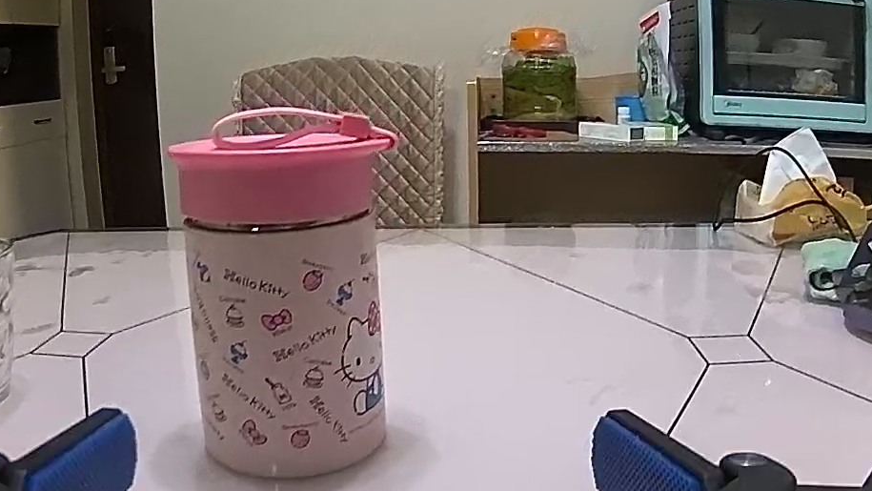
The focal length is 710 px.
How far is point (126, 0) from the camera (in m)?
3.13
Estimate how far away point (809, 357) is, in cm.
37.6
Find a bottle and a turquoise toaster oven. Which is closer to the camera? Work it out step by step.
Bottle: at (291, 307), depth ≈ 28.1 cm
Turquoise toaster oven: at (794, 50), depth ≈ 111.3 cm
Compare the depths: 28.1 < 111.3
Closer to the camera: bottle
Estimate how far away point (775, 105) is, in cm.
111.7
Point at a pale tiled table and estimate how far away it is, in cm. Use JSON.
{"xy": [551, 331], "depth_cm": 45.8}
